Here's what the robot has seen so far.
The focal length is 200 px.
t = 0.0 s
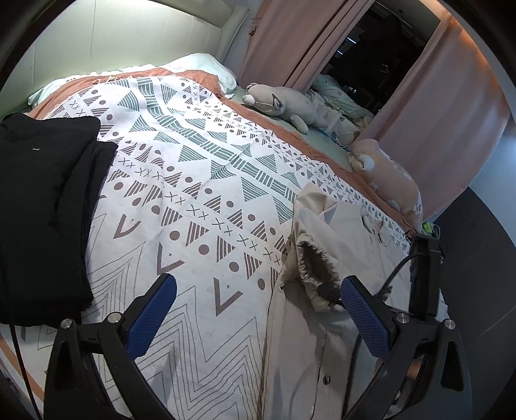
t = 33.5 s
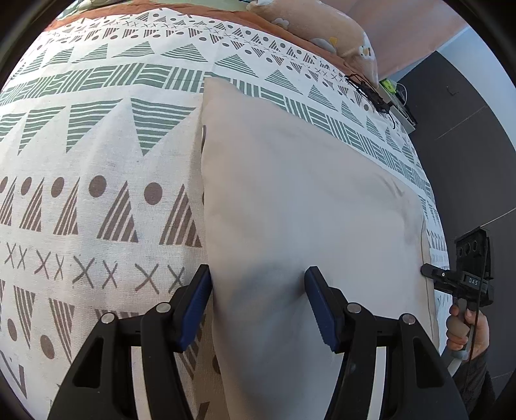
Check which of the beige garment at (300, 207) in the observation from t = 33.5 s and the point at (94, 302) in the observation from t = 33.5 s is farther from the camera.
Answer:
beige garment at (300, 207) in the observation from t = 33.5 s
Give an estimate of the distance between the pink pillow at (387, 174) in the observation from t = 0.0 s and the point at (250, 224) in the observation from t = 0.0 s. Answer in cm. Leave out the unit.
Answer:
92.7
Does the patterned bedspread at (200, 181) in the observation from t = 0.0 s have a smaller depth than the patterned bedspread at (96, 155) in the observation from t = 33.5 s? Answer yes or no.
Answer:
no
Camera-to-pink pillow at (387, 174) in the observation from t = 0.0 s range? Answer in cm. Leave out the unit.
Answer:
87.9
